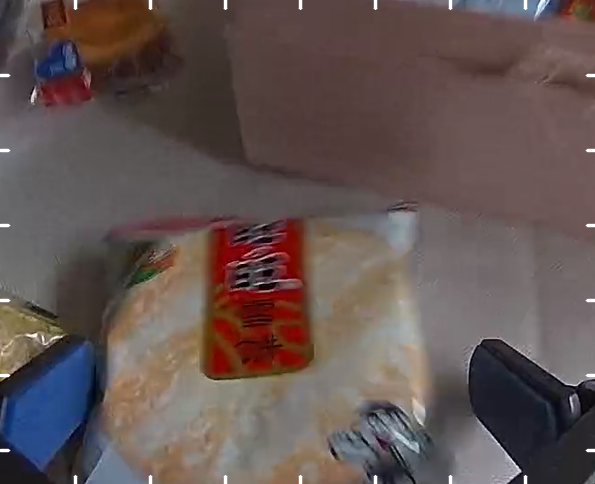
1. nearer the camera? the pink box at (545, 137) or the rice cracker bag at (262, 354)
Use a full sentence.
Between the pink box at (545, 137) and the rice cracker bag at (262, 354), the one that comes first in depth is the rice cracker bag.
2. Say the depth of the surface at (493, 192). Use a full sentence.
The distance between the lens and the surface at (493, 192) is 19.5 centimeters.
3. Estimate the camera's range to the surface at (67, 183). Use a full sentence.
The depth of the surface at (67, 183) is 23.2 centimeters.
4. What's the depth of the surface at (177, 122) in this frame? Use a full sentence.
Along the camera's viewing axis, the surface at (177, 122) is 25.0 centimeters out.
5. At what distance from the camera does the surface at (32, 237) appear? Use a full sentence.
The z-distance from the camera to the surface at (32, 237) is 21.6 centimeters.
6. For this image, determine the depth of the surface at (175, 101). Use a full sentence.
The camera is separated from the surface at (175, 101) by 25.9 centimeters.
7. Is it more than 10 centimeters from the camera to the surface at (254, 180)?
yes
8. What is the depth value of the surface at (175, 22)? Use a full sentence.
In camera coordinates, the surface at (175, 22) has a depth of 30.0 centimeters.
